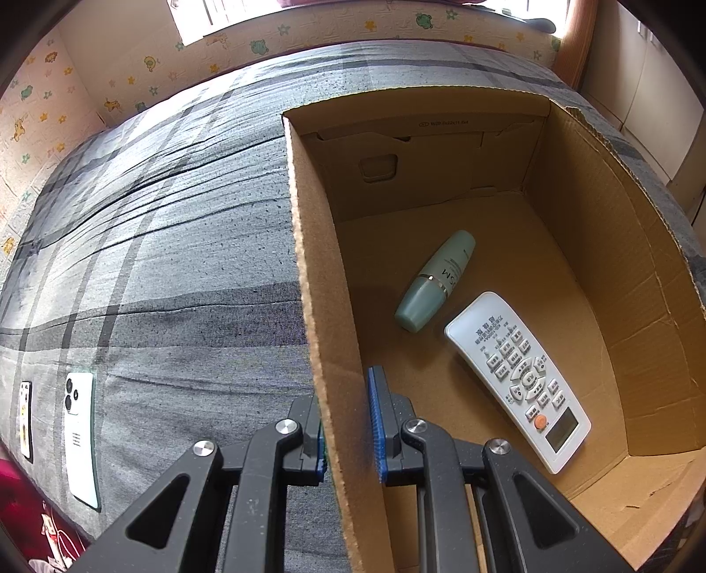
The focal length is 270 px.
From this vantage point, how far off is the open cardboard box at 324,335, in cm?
About 8.1 cm

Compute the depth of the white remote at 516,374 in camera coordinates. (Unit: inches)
About 5.4 in

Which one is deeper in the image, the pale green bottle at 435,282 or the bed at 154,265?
The bed

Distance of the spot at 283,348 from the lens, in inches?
About 7.5 in

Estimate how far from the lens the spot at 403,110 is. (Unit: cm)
About 14.5 cm

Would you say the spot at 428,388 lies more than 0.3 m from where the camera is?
No

